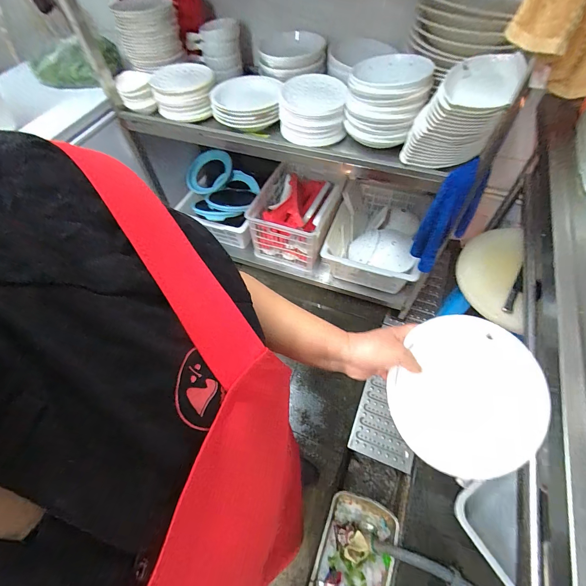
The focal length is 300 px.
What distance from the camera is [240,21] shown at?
1166 mm

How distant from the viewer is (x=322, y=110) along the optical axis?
84.2cm

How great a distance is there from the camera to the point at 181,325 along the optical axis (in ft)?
0.745

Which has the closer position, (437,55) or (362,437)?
(437,55)

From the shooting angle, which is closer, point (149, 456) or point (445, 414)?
point (149, 456)

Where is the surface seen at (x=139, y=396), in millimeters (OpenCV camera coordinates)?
(-96, 64, 188)

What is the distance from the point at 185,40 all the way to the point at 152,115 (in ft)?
1.053

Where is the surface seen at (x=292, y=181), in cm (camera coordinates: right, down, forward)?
(-0.1, -56.1, 151.5)

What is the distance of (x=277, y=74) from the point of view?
1.020m

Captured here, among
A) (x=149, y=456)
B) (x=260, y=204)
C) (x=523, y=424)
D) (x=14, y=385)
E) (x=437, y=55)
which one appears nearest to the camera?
(x=14, y=385)

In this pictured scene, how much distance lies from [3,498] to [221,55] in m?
1.335

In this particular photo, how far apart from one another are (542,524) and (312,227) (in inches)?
45.48

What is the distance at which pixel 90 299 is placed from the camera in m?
0.176

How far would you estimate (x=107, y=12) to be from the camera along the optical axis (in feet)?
3.889

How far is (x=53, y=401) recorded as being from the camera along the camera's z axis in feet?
0.492

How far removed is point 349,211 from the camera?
139.2 centimetres

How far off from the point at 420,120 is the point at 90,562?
932 millimetres

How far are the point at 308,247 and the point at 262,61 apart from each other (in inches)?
27.51

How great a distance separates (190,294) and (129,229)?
6.2 centimetres

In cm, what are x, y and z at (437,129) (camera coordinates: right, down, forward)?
(35.2, -39.9, 73.9)

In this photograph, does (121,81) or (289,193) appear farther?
(289,193)

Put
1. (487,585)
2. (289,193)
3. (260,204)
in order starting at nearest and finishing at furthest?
(487,585) → (260,204) → (289,193)

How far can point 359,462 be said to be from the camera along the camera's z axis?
1255mm
